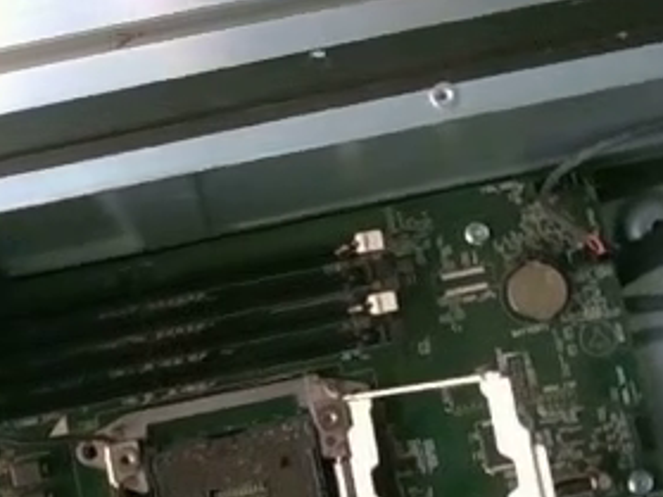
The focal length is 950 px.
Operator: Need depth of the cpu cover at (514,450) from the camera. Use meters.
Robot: 0.325 meters
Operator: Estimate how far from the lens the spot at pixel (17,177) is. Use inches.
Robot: 6.9 inches
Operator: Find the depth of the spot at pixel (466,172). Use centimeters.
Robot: 31.6 centimeters
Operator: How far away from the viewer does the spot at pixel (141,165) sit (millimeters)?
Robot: 178 millimeters
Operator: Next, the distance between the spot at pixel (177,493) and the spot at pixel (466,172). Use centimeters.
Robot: 14.3 centimeters
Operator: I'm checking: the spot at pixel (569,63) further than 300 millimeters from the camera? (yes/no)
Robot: no
